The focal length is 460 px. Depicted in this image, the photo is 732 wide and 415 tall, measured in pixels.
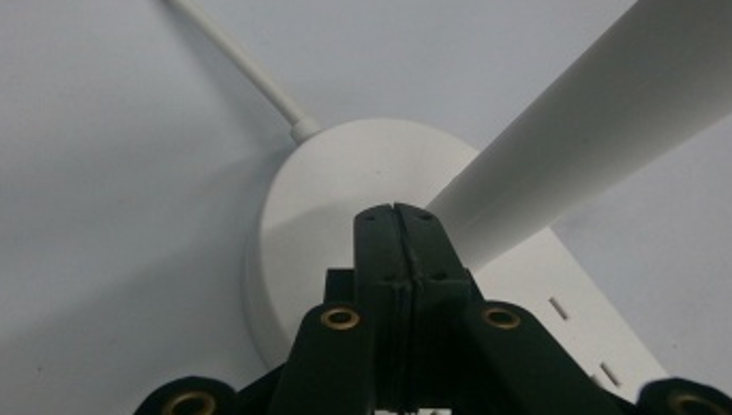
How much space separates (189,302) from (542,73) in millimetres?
223

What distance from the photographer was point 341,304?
74mm

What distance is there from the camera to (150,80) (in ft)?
0.536

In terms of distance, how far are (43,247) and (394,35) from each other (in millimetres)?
175

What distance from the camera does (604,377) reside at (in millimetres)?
141

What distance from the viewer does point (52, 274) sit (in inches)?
4.85

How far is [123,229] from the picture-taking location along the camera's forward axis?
0.447ft

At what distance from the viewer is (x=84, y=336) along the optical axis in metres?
0.120

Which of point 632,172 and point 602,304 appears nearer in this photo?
point 632,172

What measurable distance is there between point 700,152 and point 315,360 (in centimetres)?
31.5

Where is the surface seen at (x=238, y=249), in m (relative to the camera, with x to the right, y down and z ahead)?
(-0.041, 0.013, 0.147)

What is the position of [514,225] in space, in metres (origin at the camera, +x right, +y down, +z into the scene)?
(0.032, 0.004, 0.101)

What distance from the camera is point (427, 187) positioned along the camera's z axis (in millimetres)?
148

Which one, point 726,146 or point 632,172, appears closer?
point 632,172

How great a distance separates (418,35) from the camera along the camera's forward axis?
0.773ft

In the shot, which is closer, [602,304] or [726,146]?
[602,304]

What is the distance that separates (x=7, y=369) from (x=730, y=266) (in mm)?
311

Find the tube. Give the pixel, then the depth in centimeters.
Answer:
[626,97], 7.1 centimeters
